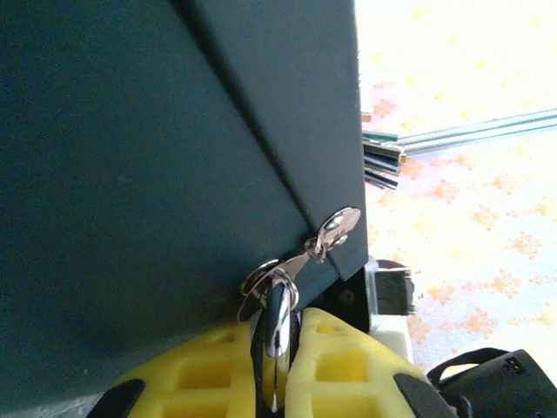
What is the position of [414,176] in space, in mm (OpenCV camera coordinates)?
(329, -78, 800)

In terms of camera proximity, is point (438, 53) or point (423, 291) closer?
point (438, 53)

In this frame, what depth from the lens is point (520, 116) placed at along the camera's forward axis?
29.35 inches

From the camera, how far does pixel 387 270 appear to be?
6.92 inches

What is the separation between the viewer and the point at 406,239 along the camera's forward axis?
2.480ft

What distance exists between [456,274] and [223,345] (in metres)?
0.746

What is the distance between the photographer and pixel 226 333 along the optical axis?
82mm

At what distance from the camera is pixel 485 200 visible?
2.431 ft

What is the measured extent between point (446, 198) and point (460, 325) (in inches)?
10.70

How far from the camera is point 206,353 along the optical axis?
0.237 ft

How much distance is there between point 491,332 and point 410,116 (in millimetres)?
464

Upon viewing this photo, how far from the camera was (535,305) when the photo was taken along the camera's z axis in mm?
650

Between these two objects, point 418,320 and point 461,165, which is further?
point 461,165

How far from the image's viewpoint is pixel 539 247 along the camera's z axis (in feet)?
2.243

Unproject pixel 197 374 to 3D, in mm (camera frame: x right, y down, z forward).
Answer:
(-16, 35, 72)

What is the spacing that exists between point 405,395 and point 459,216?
0.786 m

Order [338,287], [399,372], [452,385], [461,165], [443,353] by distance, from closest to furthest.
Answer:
[399,372]
[338,287]
[452,385]
[443,353]
[461,165]

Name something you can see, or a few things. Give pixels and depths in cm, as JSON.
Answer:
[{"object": "silvery shackle", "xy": [277, 316], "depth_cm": 7.1}]
